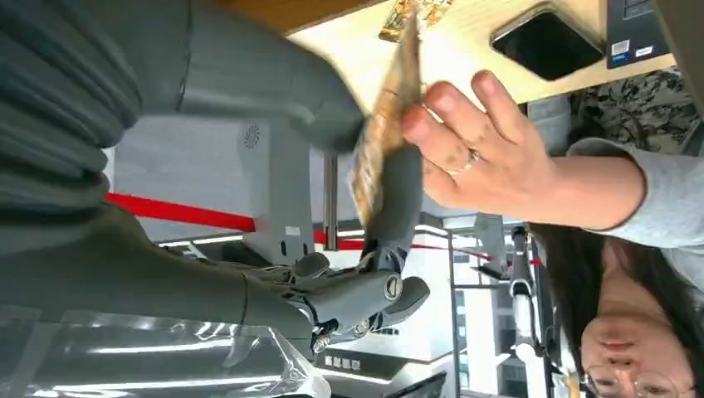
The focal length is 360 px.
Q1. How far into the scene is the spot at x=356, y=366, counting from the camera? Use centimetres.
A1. 480.2 centimetres.

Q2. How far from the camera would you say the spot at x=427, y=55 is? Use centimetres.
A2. The camera is 46.2 centimetres from the spot at x=427, y=55.

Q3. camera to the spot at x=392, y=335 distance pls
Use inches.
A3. Close to 184.2 inches.

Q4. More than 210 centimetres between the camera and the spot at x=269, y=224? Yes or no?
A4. No

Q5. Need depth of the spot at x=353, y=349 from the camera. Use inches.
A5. 193.3 inches.

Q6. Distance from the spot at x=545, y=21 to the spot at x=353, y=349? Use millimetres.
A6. Roughly 5050 millimetres.

